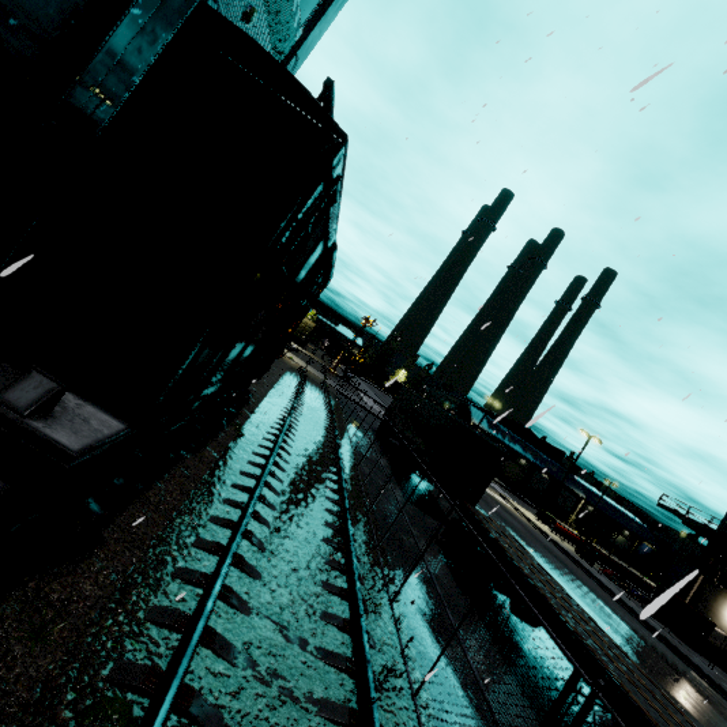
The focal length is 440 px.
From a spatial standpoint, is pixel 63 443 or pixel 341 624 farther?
pixel 341 624

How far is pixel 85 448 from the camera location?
11.0 feet

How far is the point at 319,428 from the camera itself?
18.1m

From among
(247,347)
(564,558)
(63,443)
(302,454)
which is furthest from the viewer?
(564,558)

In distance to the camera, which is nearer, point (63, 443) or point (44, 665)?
point (63, 443)

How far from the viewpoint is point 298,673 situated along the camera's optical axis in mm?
4975

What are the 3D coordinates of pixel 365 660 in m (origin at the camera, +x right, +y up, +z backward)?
(0.03, -3.62, -5.48)

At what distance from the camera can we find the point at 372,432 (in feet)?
102

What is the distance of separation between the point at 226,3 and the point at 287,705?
12988 millimetres

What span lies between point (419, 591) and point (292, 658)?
5.32 metres

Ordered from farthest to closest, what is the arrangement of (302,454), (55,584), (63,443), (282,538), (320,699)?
1. (302,454)
2. (282,538)
3. (320,699)
4. (55,584)
5. (63,443)

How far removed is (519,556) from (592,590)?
714 inches

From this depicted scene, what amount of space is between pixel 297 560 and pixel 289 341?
8373 mm

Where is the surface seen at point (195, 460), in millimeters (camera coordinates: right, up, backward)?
(-3140, -1808, -8343)

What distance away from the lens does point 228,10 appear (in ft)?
32.6

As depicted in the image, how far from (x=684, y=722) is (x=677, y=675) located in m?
14.8

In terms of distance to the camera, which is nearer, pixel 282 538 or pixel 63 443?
pixel 63 443

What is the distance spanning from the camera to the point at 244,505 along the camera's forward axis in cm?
757

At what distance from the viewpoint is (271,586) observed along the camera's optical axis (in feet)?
20.1

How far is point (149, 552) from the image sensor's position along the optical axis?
5399mm

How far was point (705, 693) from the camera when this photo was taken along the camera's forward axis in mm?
18768

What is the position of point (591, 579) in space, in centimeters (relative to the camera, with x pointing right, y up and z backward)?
(1567, -1475, -3008)

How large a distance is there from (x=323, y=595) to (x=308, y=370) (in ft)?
106
